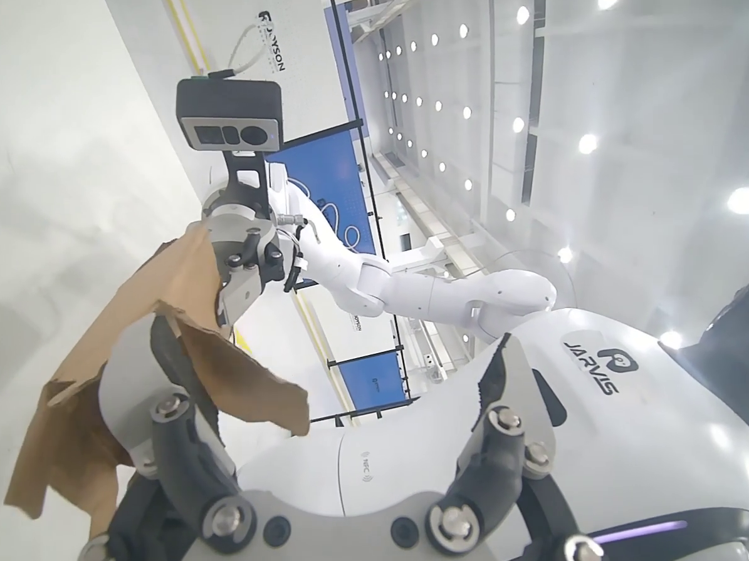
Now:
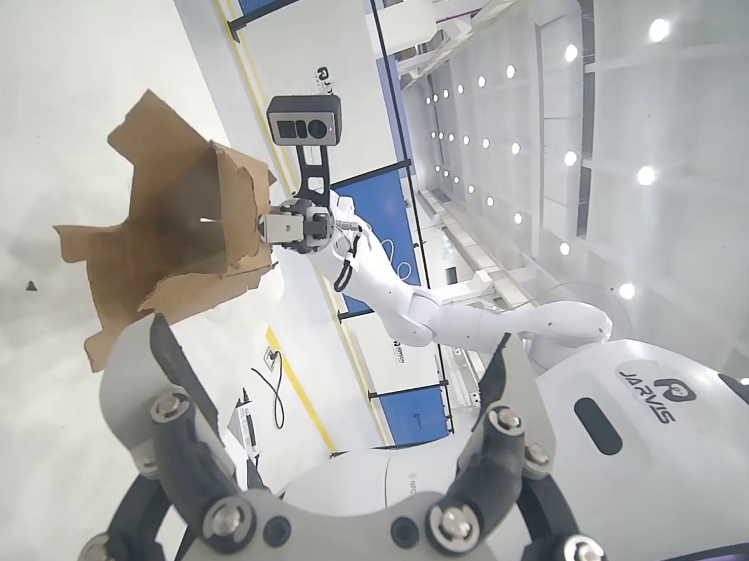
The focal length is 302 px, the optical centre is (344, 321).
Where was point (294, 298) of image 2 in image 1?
hidden
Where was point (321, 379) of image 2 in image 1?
[279, 352]
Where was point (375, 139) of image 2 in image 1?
[325, 96]
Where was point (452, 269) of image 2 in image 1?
[406, 236]
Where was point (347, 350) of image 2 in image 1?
[304, 320]
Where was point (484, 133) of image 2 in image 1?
[437, 94]
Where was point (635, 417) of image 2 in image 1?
[580, 388]
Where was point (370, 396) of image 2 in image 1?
[329, 364]
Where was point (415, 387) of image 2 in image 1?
[373, 353]
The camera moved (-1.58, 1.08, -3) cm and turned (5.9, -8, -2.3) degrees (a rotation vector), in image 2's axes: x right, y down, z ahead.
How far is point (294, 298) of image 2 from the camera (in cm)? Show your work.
Same point in image 1: hidden, so can't triangulate
Depth by eye: about 244.4 cm
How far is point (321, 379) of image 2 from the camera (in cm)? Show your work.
Same point in image 1: (279, 352)
Lens distortion: small
Corrected for the turn = (279, 352) rotated by (-5.9, 8, 2.3) degrees = (320, 381)
Shift in y = 381 - 379 = 2 px, too small to triangulate
Depth by eye: about 268.0 cm
